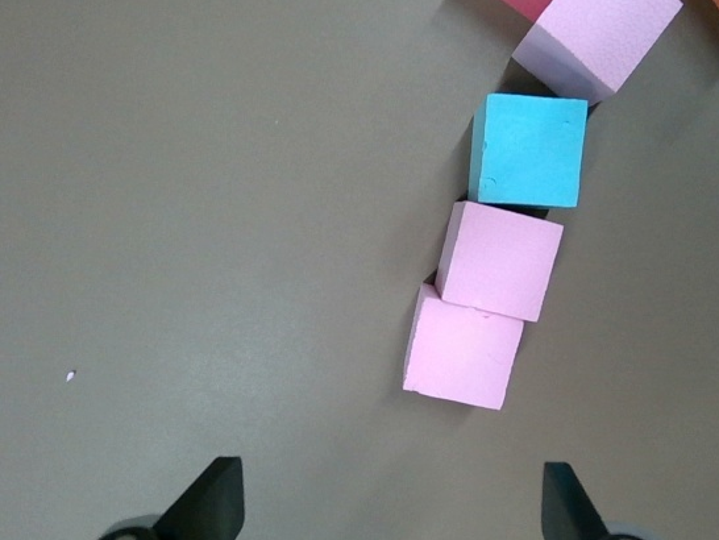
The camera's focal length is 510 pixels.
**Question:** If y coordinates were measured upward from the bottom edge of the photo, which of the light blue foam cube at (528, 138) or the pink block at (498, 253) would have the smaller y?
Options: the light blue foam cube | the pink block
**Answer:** the pink block

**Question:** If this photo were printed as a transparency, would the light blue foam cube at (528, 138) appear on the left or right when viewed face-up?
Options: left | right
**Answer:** right

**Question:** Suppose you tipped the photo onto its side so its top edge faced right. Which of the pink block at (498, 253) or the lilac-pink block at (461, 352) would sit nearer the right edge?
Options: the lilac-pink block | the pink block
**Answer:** the pink block

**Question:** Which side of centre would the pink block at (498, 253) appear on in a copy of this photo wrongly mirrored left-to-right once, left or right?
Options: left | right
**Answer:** left

